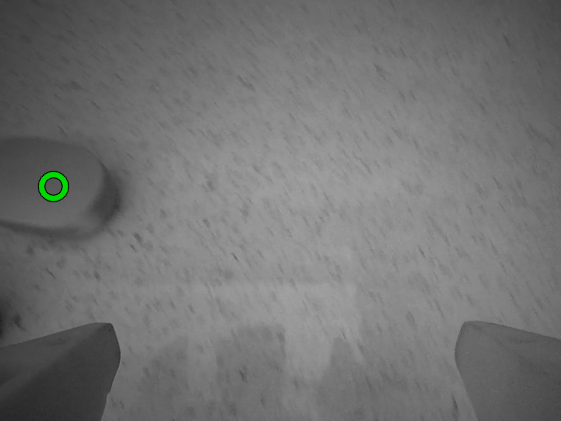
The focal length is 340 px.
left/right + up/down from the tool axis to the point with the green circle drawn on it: left: 97 millimeters; up: 20 millimeters
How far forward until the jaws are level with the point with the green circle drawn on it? roughly 63 millimeters
